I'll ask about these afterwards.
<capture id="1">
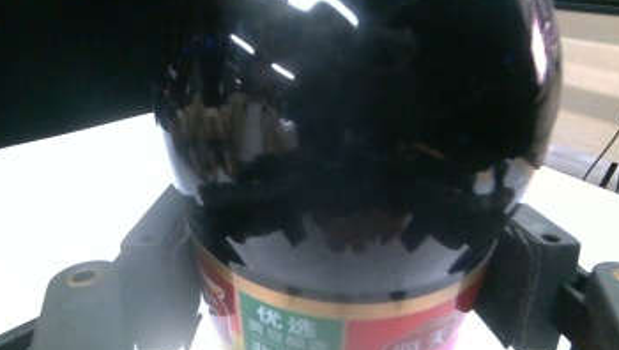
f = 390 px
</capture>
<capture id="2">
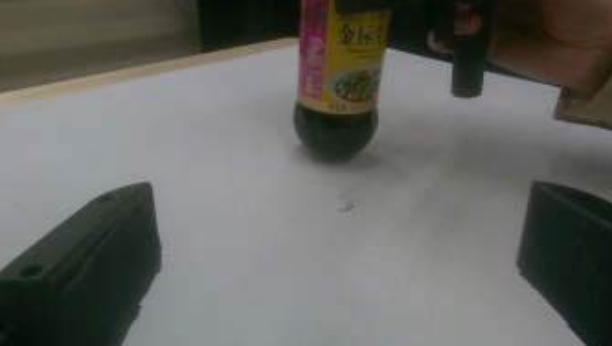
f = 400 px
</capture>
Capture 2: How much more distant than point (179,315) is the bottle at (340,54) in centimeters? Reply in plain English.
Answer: 8.1 centimetres.
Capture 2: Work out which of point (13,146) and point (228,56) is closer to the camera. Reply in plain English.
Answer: The nearer one is point (13,146).
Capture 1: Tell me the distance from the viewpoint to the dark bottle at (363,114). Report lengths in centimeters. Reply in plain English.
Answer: About 4.3 centimetres.
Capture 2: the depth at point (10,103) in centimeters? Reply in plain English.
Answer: It's roughly 40.5 centimetres from the lens.
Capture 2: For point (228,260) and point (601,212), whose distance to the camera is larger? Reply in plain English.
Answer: The more distant is point (228,260).
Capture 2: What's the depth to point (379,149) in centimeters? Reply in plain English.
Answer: Depth: 34.0 centimetres.
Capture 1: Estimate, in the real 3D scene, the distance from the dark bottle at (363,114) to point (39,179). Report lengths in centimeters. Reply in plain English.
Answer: 36.9 centimetres
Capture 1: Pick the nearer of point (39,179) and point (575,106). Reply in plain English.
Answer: Pretty sure it's point (39,179).
